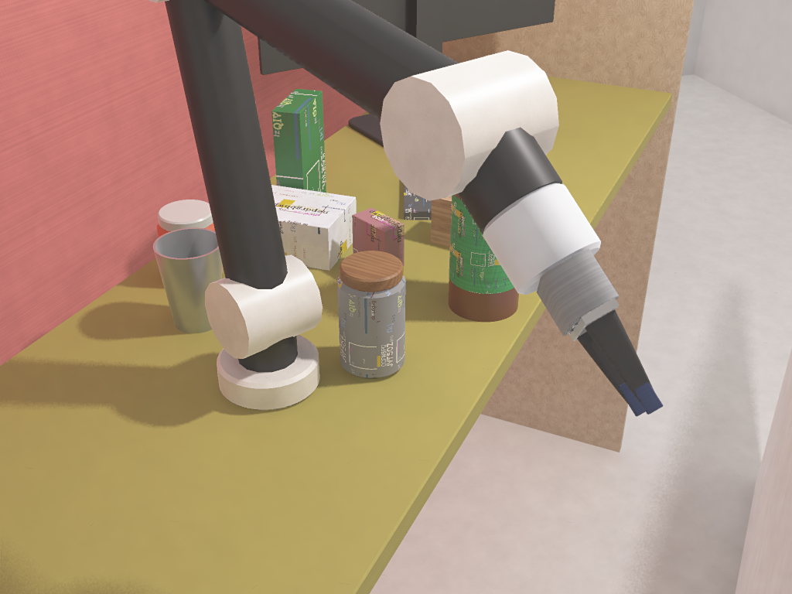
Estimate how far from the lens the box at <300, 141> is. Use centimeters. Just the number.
127.9

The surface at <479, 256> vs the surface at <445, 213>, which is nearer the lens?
surface at <479, 256>

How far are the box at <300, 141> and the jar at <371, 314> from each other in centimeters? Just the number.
39.6

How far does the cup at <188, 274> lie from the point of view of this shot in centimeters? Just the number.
105.4

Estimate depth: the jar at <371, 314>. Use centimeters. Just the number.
97.7

